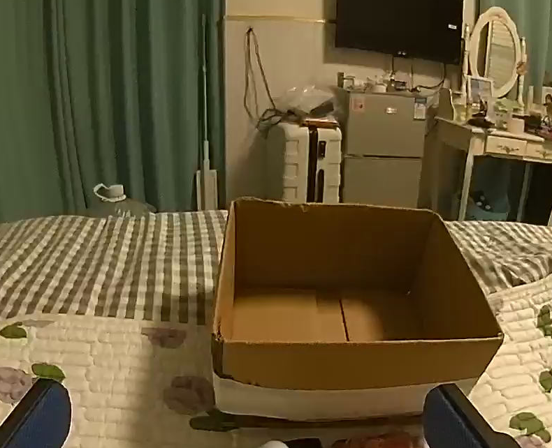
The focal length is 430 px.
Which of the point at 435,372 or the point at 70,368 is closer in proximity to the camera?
the point at 435,372

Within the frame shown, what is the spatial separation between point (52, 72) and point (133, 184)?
735mm

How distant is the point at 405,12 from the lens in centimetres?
191.5

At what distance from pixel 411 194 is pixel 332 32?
88.0 centimetres

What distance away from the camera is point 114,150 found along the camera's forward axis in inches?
82.47

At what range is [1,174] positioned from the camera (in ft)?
4.605

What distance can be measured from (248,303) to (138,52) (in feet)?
6.225

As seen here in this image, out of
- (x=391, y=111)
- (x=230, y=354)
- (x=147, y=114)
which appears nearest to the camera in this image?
(x=230, y=354)

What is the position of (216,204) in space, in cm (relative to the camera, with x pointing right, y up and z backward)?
(-31.2, 10.2, -224.1)

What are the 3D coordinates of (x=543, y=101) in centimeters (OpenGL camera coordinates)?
(156.3, 74.4, -209.1)

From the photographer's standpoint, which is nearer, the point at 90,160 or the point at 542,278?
the point at 542,278

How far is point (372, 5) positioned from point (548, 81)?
1.183m

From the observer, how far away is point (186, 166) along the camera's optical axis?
7.146 feet

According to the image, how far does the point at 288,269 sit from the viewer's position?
1.436 feet

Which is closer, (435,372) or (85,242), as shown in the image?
(435,372)

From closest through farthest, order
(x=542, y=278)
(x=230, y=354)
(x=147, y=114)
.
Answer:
(x=230, y=354) → (x=542, y=278) → (x=147, y=114)

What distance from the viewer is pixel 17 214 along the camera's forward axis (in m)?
1.527

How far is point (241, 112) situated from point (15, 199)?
1.139 m

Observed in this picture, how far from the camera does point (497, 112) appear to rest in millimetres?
1911

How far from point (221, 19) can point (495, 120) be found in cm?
138.9

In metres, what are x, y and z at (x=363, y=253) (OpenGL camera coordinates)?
(0.090, -0.029, -0.434)

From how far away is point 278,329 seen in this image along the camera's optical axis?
403mm

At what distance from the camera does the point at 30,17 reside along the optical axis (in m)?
1.582
